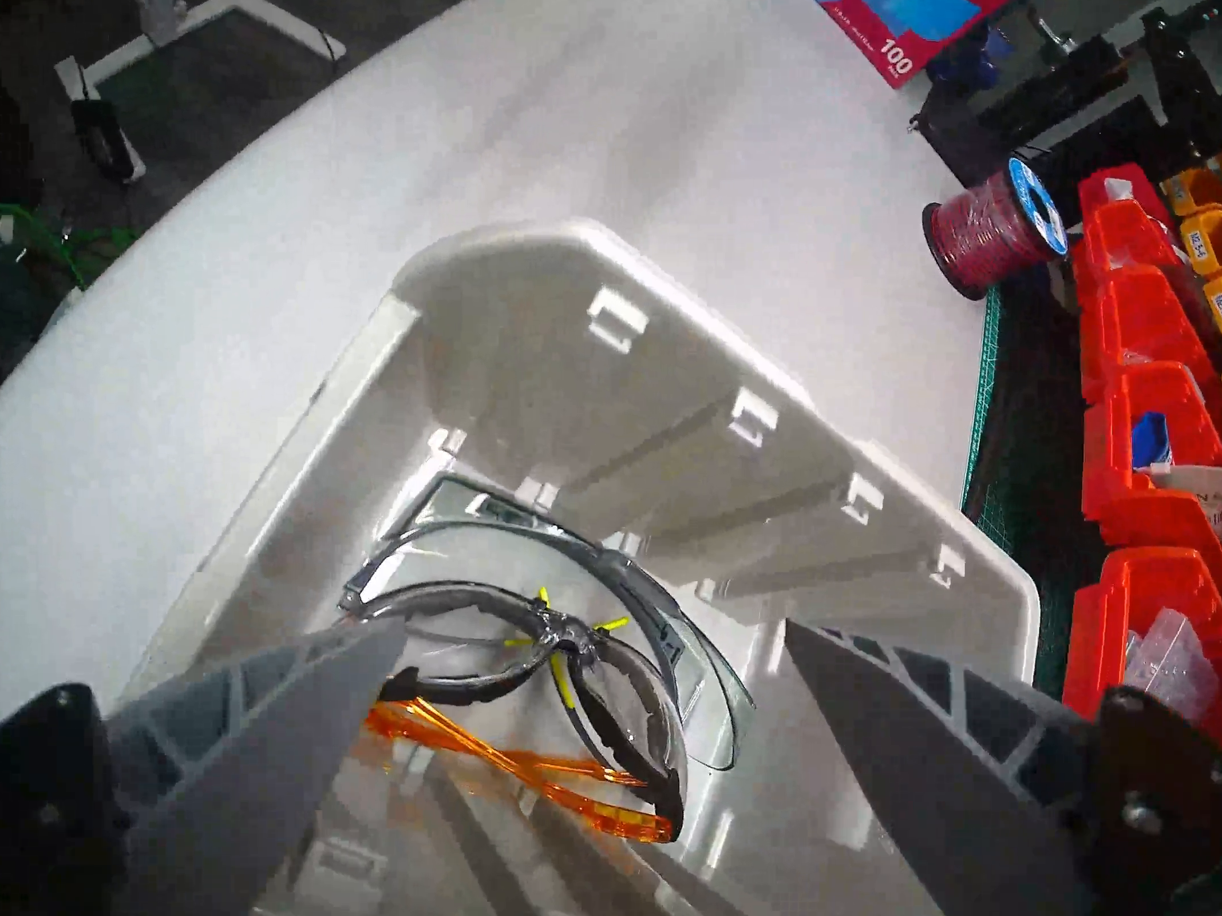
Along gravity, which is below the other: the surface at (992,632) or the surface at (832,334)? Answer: the surface at (832,334)
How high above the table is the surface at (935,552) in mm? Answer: 115mm
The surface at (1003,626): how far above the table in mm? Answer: 117mm
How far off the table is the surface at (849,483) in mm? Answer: 118mm
